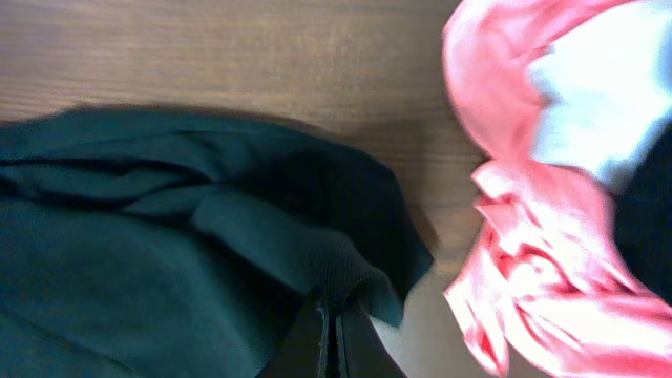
Say the depth of the surface at (81, 233). Tell me briefly. Depth: 9.6 inches.
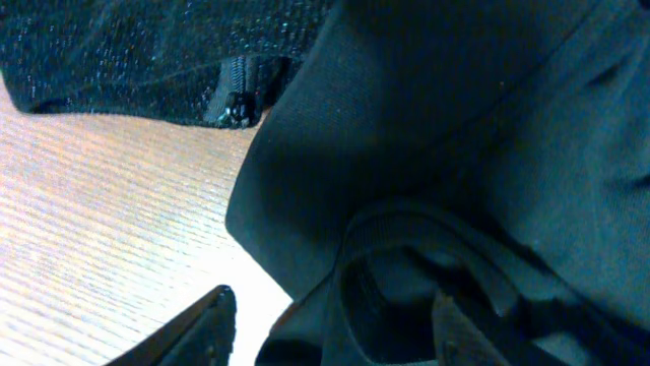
Say the depth of the surface at (276, 98). Tell me briefly. Depth: 6.0 inches.
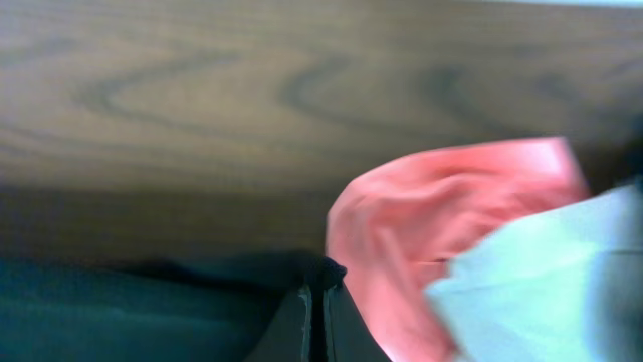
Say the depth of the surface at (61, 19). Tell me briefly. Depth: 9.4 inches.
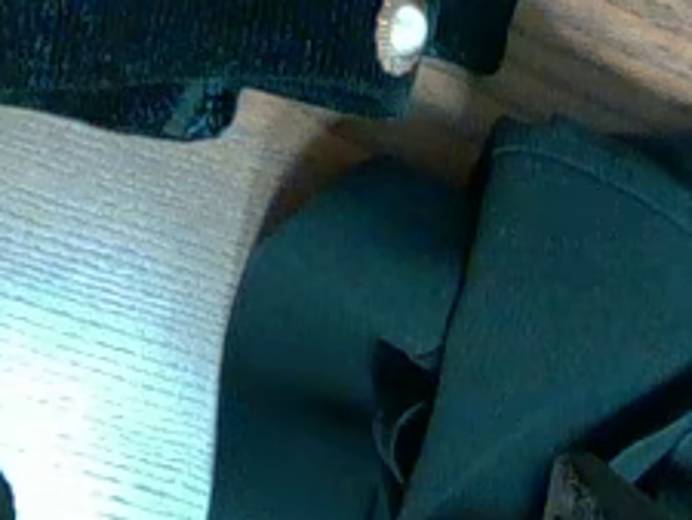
Say the depth of the surface at (293, 395). Tell me briefly. Depth: 12.3 inches.
